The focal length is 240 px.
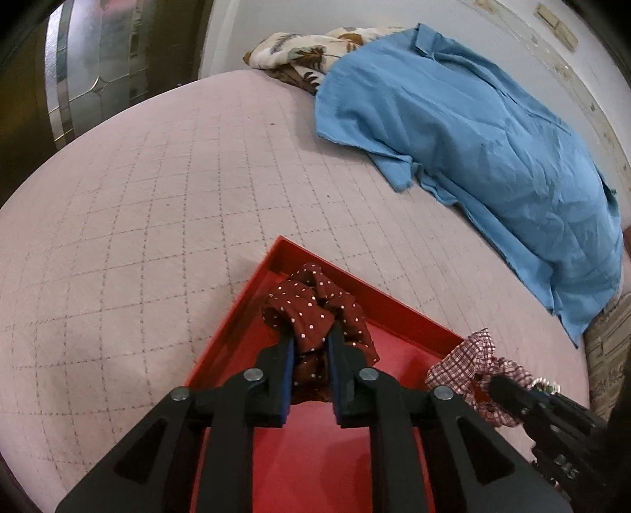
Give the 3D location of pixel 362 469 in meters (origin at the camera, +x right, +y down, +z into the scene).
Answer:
(0.033, 0.140, 0.118)

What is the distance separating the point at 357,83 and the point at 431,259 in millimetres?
320

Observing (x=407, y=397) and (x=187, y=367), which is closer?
(x=407, y=397)

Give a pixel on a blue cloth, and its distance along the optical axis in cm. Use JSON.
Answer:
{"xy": [473, 138], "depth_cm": 30.7}

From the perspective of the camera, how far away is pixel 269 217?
21.8 centimetres

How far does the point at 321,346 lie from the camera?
0.343ft

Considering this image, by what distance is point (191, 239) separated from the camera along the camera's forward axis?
0.18 m

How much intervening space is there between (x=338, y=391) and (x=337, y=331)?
0.128ft

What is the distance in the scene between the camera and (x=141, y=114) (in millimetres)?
259

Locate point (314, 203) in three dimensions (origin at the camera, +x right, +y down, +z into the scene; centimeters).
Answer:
(0.1, -6.4, 25.1)

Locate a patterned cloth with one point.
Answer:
[308,51]

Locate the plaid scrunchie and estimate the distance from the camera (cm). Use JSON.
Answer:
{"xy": [465, 359], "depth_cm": 14.5}

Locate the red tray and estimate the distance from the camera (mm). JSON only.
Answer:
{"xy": [394, 312], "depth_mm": 173}

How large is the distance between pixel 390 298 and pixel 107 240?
9.18 inches

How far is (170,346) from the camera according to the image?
0.424 feet

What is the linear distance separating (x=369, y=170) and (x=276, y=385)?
0.33 m

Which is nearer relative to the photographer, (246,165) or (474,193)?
(246,165)

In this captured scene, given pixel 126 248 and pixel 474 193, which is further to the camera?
pixel 474 193

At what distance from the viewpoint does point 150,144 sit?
0.23m

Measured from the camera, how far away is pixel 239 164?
0.815 ft

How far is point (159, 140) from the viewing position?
0.23 m
